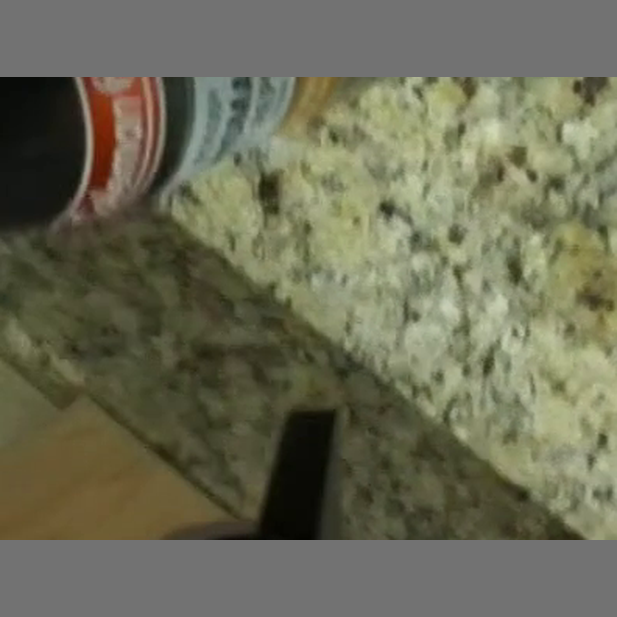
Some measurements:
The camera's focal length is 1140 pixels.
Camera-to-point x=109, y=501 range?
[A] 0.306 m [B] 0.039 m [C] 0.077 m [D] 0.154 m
A
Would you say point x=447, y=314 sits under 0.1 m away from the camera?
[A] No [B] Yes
A
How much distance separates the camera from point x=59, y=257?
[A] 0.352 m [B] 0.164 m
A
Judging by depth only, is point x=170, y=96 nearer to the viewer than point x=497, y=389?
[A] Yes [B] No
A
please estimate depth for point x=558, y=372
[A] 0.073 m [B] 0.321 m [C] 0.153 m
B
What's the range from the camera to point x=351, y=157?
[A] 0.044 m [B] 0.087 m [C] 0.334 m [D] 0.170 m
C
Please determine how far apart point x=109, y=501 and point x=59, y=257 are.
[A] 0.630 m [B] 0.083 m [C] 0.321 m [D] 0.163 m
B
